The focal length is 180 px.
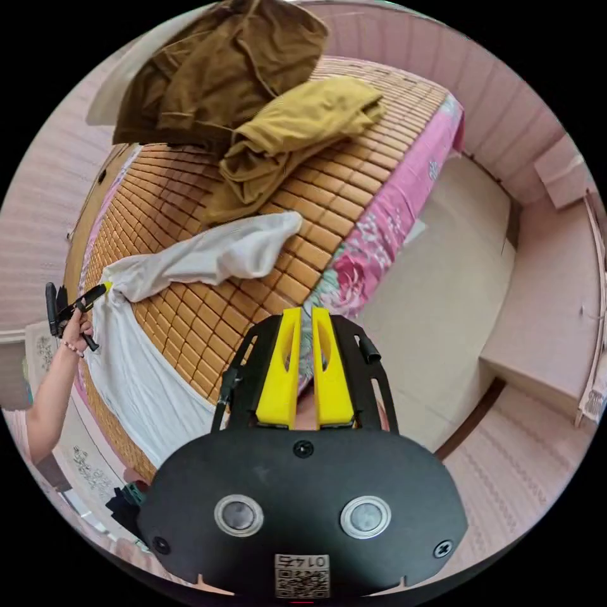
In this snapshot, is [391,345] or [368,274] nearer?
[368,274]

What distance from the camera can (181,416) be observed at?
28.4cm

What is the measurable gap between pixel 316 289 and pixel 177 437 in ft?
1.530

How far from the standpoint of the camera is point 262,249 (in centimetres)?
21.2

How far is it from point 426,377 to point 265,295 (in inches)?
37.77

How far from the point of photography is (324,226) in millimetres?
229

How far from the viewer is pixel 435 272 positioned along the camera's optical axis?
2.462 ft

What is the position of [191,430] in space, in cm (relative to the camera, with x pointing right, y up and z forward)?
(-24.3, -26.1, 28.1)

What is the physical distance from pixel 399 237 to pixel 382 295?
2.044 ft

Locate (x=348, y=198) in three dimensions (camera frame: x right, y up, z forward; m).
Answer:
(0.064, 0.159, 0.220)

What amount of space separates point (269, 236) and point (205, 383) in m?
0.263

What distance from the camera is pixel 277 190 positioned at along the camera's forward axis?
0.243 m

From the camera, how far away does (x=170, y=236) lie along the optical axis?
0.281m

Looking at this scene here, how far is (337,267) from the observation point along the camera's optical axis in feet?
0.745

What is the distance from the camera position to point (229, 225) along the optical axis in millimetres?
241

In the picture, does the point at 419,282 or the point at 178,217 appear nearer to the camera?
the point at 178,217

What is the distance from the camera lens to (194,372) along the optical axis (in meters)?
0.271

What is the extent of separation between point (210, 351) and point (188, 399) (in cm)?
13.4

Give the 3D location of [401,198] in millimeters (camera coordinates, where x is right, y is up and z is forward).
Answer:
(149, 169, 215)

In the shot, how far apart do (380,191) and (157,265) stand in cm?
41.6

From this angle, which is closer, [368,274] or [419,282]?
[368,274]
